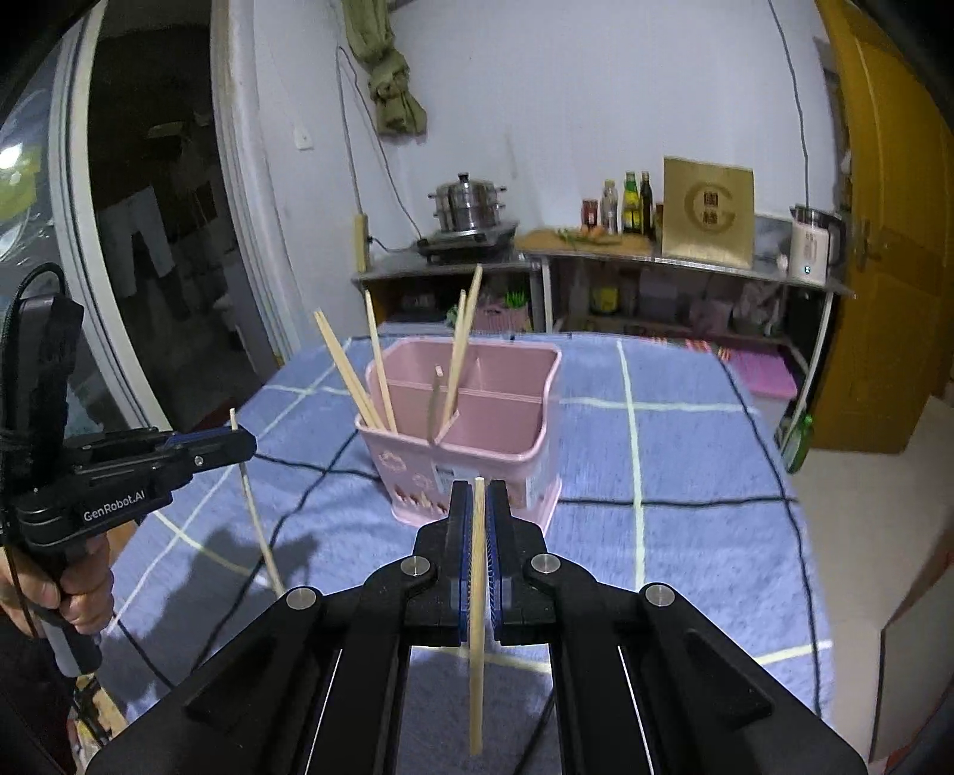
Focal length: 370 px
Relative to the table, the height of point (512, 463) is 9.9 cm.
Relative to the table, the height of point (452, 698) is 0.0 cm.
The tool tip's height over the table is 16.1 cm.
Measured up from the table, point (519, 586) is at 18.7 cm.
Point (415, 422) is 8.4 cm above the table.
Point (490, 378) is 10.3 cm above the table.
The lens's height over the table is 26.4 cm.
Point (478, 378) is 10.3 cm above the table.
